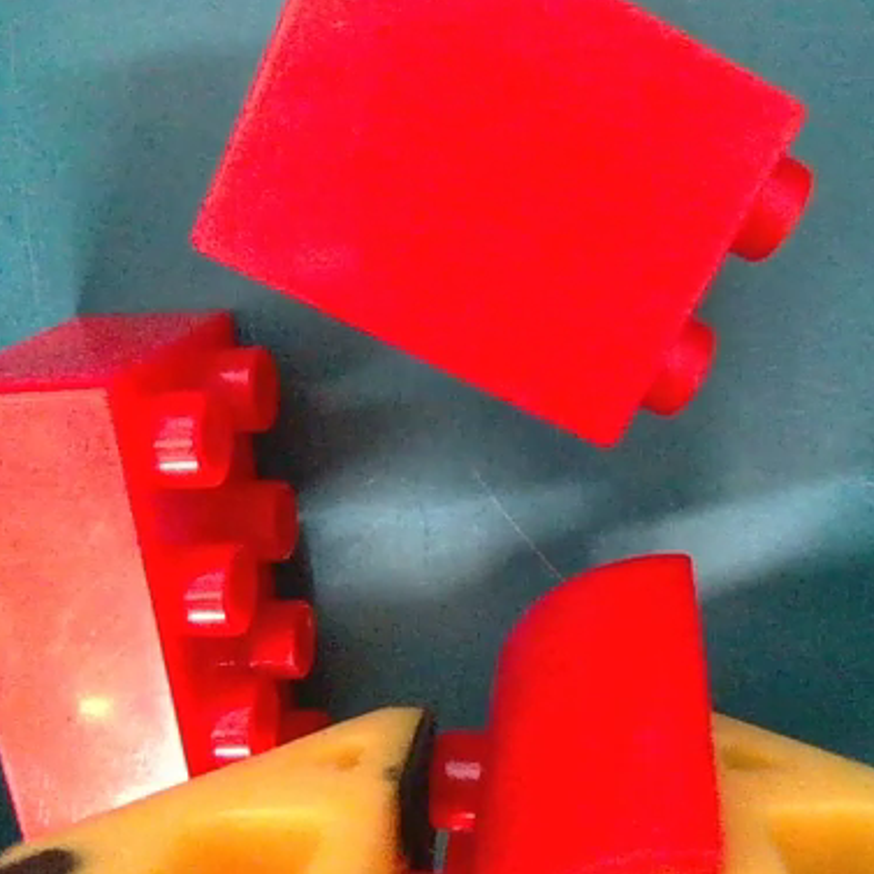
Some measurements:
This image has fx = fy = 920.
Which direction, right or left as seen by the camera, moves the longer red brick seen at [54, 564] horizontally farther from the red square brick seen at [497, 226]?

Left.

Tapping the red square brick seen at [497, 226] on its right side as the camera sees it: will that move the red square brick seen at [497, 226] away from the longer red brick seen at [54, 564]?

No.

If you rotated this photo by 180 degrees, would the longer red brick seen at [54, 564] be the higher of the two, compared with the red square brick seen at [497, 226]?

Yes.

